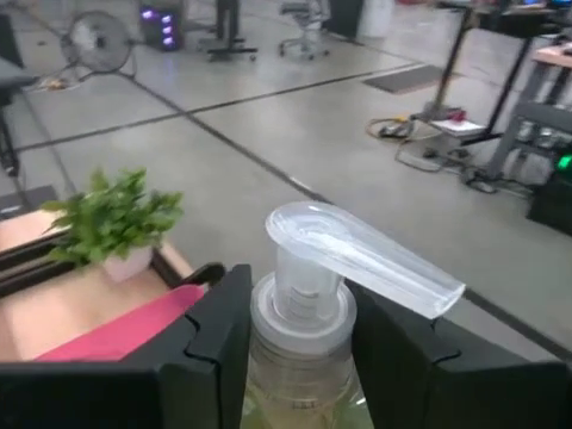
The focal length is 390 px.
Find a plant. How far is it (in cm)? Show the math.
Pixel: (116, 219)
Opposite edges: (53, 223), (179, 202)
Span in pixels = √((179 - 53)² + (223 - 202)²) = 128 px
Physical span ≈ 15.6 cm
Depth = focal length · physical span / span in pixels = 390 · 15.6 / 128 = 47.5 cm
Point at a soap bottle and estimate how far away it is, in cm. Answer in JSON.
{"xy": [304, 392], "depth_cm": 9.0}
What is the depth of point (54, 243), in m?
0.574
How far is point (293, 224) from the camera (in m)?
0.084
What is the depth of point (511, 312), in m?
1.589
